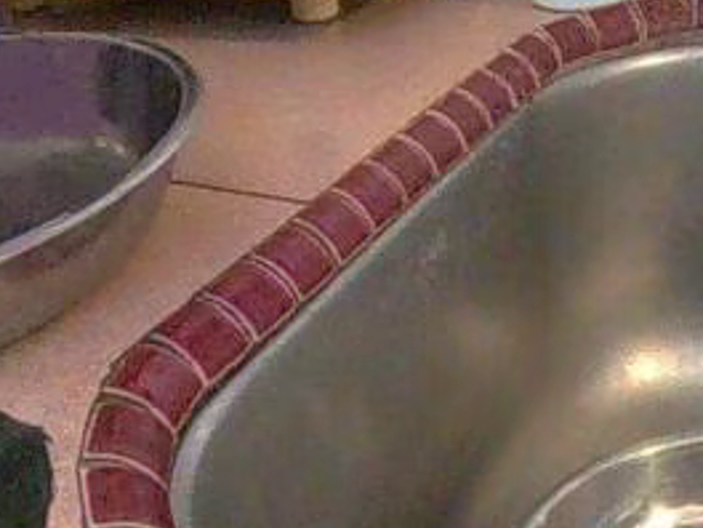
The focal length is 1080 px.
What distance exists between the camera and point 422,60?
376 millimetres

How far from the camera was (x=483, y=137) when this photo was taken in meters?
0.348

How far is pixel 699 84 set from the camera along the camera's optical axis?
15.34 inches

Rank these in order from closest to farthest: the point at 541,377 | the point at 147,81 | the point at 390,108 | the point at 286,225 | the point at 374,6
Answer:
the point at 286,225 → the point at 147,81 → the point at 390,108 → the point at 541,377 → the point at 374,6

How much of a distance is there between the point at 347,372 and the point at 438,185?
69 millimetres

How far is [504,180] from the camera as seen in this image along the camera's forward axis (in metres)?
0.356

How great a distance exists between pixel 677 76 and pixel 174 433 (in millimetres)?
249

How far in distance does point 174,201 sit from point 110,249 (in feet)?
0.184

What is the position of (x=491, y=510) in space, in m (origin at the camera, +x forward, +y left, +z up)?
(0.373, -0.049, -0.087)

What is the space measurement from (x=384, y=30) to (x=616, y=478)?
7.14 inches

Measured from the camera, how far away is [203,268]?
26.5cm

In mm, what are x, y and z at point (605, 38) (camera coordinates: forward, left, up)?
(393, -89, 78)

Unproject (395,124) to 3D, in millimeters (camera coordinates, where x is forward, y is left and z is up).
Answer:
(332, -13, 42)

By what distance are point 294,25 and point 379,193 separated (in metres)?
0.144

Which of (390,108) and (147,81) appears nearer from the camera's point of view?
(147,81)

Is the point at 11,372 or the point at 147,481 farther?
the point at 11,372

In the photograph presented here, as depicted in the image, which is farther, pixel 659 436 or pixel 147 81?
pixel 659 436

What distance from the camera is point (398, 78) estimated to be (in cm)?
36.4

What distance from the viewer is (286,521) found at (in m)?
0.263

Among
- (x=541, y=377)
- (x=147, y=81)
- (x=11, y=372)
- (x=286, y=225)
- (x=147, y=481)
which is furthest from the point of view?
(x=541, y=377)

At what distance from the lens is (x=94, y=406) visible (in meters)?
0.216

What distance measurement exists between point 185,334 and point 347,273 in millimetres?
56

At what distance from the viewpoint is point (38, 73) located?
33.1 centimetres
